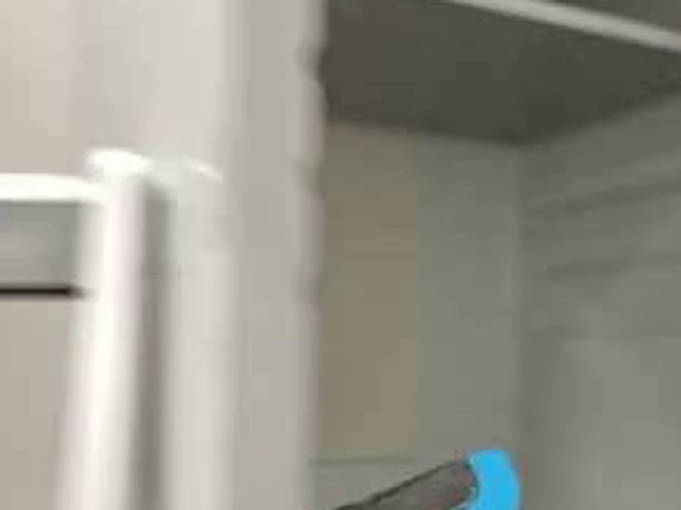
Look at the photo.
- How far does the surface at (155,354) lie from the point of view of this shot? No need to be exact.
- about 0.44 m
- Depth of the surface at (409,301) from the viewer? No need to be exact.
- about 0.71 m
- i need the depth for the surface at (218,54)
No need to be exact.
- about 0.40 m
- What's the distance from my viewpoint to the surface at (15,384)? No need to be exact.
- about 1.04 m
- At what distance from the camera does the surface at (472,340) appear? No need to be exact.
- about 0.73 m
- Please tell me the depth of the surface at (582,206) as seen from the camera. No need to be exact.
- about 0.68 m
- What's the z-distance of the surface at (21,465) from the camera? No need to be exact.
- about 1.03 m
